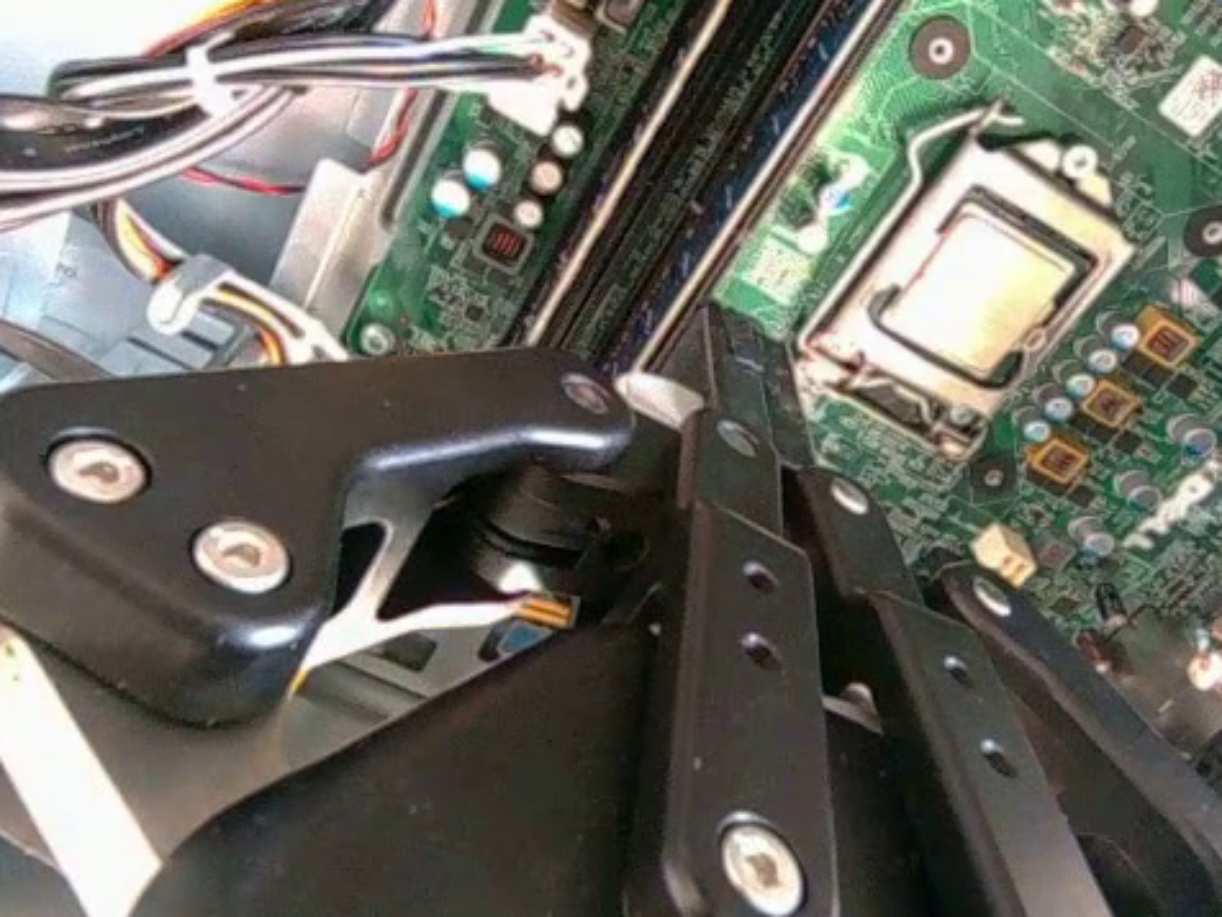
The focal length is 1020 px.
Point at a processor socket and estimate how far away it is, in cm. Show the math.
Position in the image: (994, 253)
Opposite edges: (890, 418), (1057, 144)
Apparent size = √((1057 − 890)² + (418 − 144)²) = 321 px
Actual size ≈ 7.2 cm
Distance from the camera = focal length × actual size / apparent size = 1020 × 7.2 / 321 = 22.9 cm
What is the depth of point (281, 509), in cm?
8.0
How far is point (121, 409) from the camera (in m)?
0.080
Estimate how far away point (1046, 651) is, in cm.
11.6
